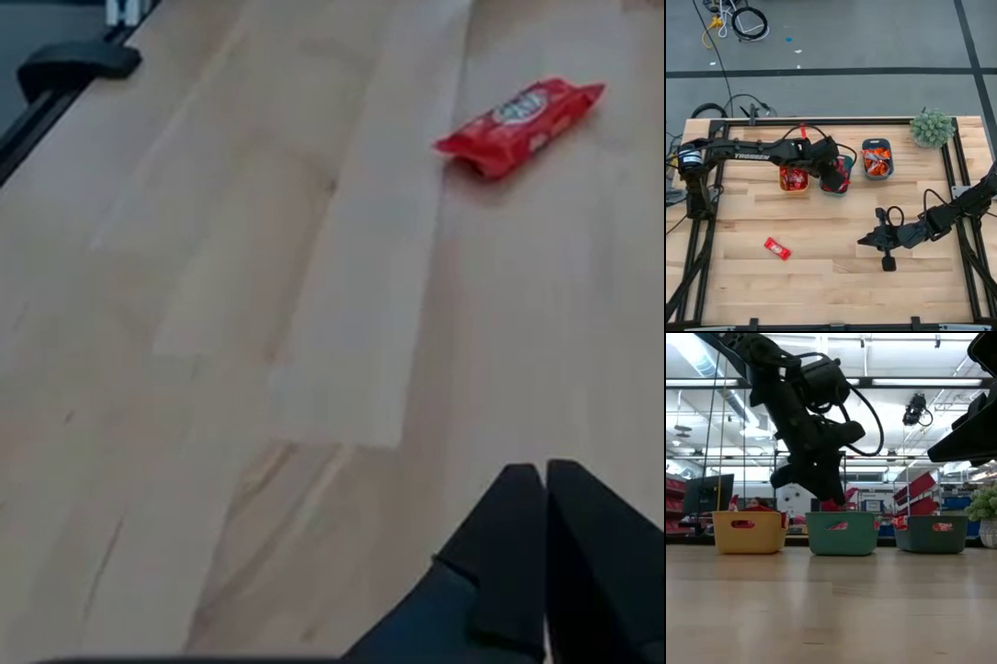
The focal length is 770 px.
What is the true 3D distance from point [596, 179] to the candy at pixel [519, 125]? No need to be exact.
Approximately 45 mm.
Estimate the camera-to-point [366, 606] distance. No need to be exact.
About 197 mm from the camera.
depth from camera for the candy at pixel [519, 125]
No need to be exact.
Roughly 342 mm.
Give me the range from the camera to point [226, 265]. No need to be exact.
The depth is 309 mm.
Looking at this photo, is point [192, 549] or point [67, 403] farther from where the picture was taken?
I think point [67, 403].
